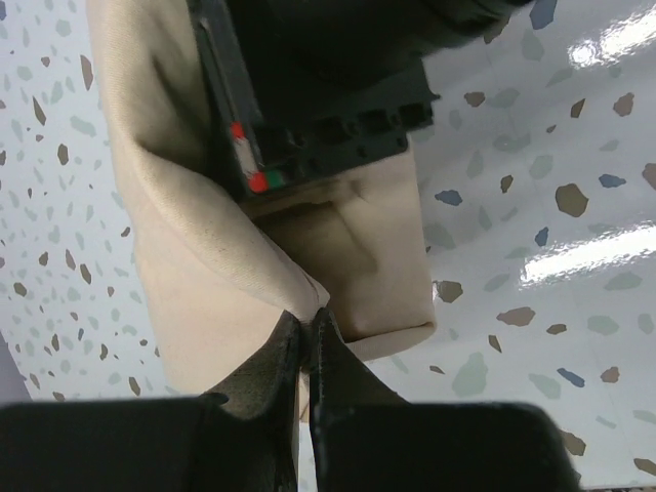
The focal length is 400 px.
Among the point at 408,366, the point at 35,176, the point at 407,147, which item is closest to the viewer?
the point at 407,147

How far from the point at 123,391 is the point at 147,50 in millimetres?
376

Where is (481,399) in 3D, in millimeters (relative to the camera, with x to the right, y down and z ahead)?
(95, 98, 259)

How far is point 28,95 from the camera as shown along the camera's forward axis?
1.184ft

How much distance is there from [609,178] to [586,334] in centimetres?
8.8

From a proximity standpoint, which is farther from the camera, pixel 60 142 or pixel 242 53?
pixel 60 142

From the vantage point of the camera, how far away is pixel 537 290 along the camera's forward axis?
23.3cm

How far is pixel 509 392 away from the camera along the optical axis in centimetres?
25.1

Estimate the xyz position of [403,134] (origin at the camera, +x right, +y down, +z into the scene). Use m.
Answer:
(0.024, -0.040, 0.139)

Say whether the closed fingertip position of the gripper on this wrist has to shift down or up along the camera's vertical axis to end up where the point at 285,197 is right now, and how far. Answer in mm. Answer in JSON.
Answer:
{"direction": "up", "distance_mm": 49}

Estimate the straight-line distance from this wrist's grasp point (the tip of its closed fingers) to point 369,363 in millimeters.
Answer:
151

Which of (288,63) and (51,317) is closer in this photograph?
(288,63)

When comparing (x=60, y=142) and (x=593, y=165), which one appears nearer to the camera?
(x=593, y=165)

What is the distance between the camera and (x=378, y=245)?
202 mm

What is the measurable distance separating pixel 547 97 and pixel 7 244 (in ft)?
1.68

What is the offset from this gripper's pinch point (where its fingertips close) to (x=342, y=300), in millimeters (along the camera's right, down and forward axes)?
(12, 2, 56)

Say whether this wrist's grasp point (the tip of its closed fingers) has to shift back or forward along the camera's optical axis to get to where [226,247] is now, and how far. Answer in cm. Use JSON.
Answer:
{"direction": "back", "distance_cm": 2.1}

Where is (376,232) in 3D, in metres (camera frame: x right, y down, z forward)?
(0.021, -0.009, 0.201)

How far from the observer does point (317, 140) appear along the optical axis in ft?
0.38

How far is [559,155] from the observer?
0.21 m

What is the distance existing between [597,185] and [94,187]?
1.252ft

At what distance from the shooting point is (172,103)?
12.9 cm

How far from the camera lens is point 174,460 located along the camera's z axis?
0.100 feet

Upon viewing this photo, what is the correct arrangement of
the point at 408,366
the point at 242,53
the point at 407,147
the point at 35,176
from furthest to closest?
the point at 35,176
the point at 408,366
the point at 407,147
the point at 242,53

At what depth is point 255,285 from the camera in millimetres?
131

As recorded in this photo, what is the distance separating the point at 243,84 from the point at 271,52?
1.1 centimetres

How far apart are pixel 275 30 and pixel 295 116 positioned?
0.02m
